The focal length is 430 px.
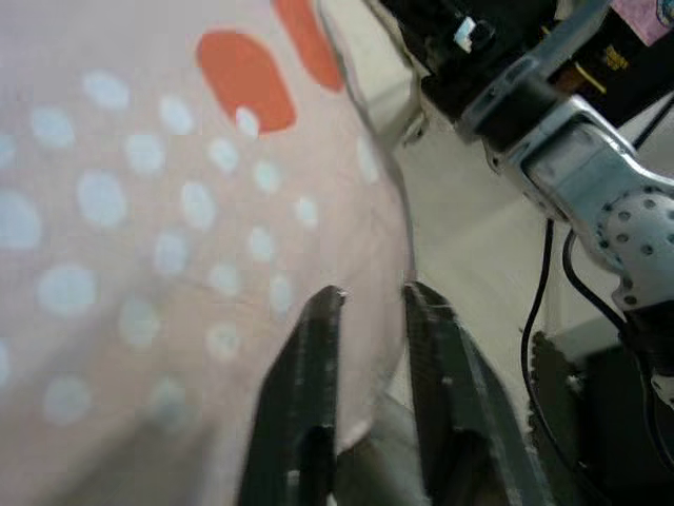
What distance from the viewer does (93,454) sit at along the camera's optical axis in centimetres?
11.8

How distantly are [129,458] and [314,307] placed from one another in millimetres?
76

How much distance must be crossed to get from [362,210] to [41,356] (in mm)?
153

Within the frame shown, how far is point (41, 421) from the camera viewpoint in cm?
11.0

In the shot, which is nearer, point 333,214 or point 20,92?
point 20,92

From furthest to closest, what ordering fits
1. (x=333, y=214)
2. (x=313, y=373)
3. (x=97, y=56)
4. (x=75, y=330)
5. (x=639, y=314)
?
(x=639, y=314) → (x=333, y=214) → (x=97, y=56) → (x=75, y=330) → (x=313, y=373)

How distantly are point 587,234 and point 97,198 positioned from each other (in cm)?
24.1

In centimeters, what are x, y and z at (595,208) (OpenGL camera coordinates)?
(13.8, 2.5, -23.8)

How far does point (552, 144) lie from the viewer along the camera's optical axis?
23.9 cm

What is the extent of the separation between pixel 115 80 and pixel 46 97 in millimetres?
23

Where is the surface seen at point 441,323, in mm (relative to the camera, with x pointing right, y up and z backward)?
(20, -14, -89)

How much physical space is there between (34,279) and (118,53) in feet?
0.270

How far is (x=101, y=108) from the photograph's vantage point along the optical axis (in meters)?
0.137

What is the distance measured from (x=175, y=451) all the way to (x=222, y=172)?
97 mm

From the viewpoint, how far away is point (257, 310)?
0.531 feet

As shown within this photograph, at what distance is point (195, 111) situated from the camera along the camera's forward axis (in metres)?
0.163

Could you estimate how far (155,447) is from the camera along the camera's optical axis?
0.129 metres

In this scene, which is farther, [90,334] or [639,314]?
[639,314]

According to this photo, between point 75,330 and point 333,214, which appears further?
point 333,214

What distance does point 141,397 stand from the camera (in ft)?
0.417

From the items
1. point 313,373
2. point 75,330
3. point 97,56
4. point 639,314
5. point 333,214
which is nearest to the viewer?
point 313,373

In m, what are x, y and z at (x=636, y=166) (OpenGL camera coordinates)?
(0.153, 0.046, -0.227)

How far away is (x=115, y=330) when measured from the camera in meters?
0.124
